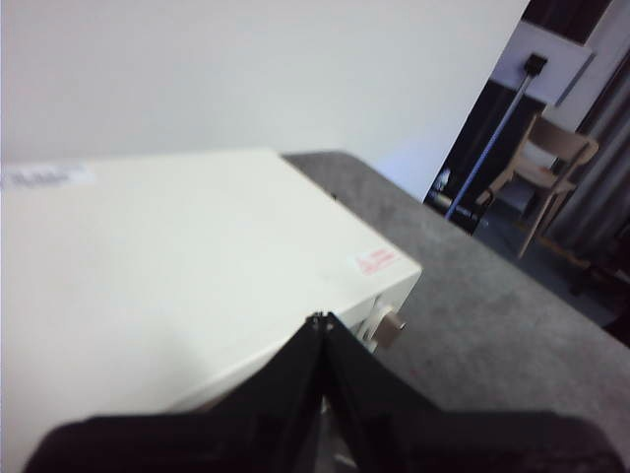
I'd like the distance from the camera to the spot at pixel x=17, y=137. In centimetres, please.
Roughly 55.4 cm

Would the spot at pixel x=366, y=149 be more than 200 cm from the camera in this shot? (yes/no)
No

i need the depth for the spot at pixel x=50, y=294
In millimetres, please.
Roughly 222 mm

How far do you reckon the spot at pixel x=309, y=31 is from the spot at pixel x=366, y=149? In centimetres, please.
Roughly 46.2 cm

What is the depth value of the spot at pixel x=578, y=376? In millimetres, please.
Roughly 686 mm

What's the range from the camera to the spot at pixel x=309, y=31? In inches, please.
Roughly 30.6 in

